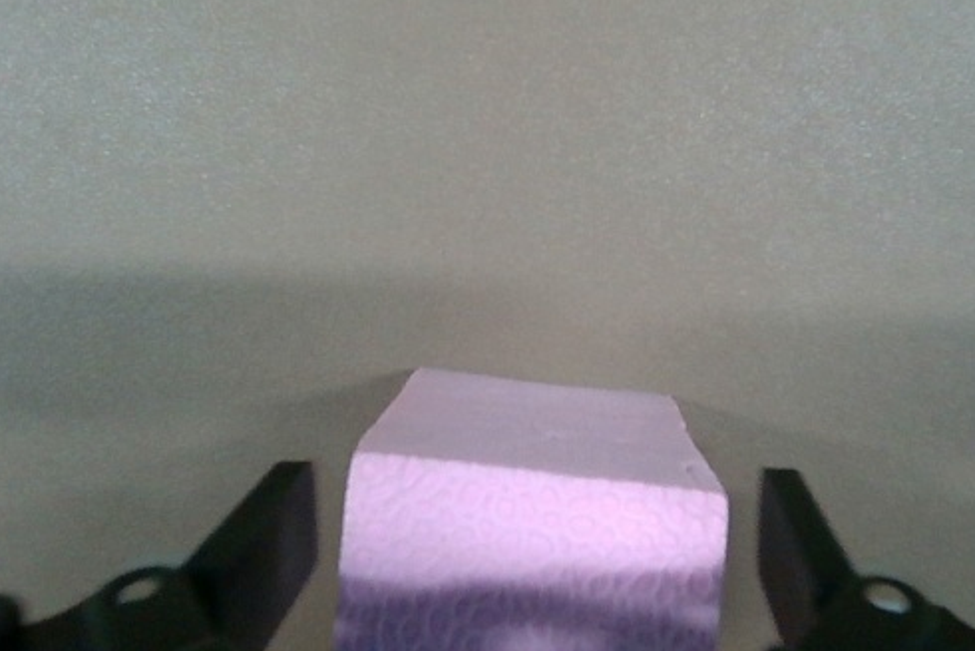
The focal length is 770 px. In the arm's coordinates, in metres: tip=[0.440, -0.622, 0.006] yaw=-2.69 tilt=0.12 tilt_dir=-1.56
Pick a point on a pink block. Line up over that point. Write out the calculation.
Pink block: pixel (536, 526)
Going straight down, the gripper lands at: (538, 507)
Error right in the image ~ 0.001 m
Error up in the image ~ 0.015 m (as if seen from straight overhead; perspective puts the point's pixel below the landing spot)
Image right, in the arm's axes = (cos(yaw), sin(yaw)) = (cos(-2.69), sin(-2.69)) = (-0.900, -0.436)
Image up, in the arm's axes = (-sin(yaw), cos(yaw)) = (0.436, -0.900)
Move = error right * image right + error up * image up = 0.001 * (-0.900, -0.436) + 0.015 * (0.436, -0.900) = (0.006, -0.014) m
New position = tip + move = (0.440, -0.622) + (0.006, -0.014) = (0.446, -0.636) m
Distance to move = sqrt(0.006**2 + (-0.014)**2) = 0.015 m
Already lined up (within 0.02 m)? 0.015 < 0.02, so yes
